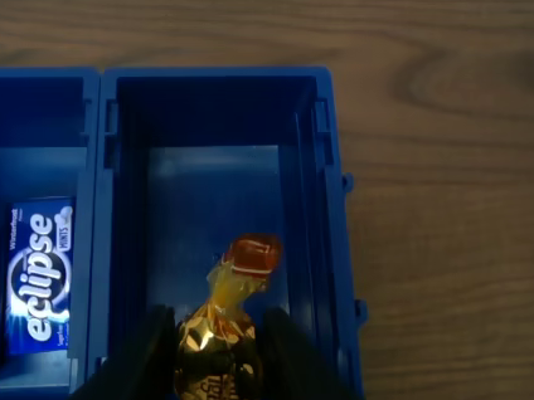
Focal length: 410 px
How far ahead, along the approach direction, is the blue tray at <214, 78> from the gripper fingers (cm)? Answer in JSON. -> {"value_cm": 10.7}
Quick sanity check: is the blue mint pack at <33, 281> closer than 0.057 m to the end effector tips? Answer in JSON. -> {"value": false}
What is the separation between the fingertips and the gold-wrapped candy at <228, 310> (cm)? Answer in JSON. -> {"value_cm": 1.7}
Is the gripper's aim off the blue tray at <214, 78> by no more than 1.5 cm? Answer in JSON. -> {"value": false}
